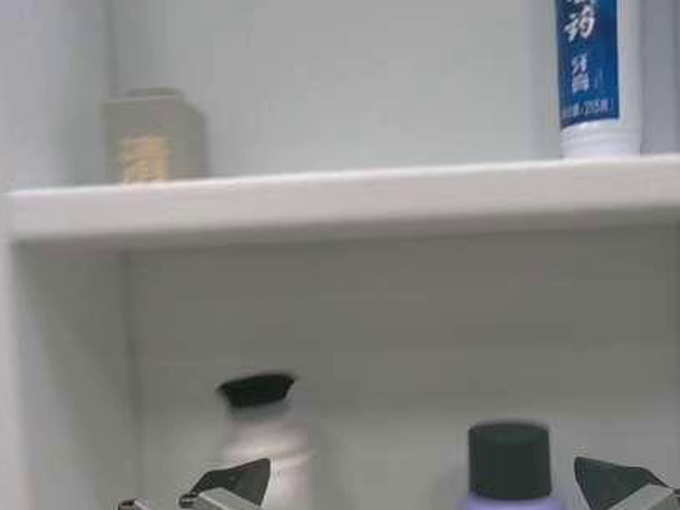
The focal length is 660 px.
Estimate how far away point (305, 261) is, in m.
0.317
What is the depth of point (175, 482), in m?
0.322
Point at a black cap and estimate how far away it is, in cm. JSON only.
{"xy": [506, 479], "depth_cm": 26.5}
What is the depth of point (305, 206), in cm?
23.5
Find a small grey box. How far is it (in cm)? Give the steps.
Location: (155, 138)
Opposite edges: (106, 139), (207, 131)
Size in pixels = sqrt((207 - 106)^2 + (139 - 131)^2) = 101 px
Physical size ≈ 4.1 cm
Distance from the camera = focal length * physical size / size in pixels = 660 * 4.1 / 101 = 26.8 cm
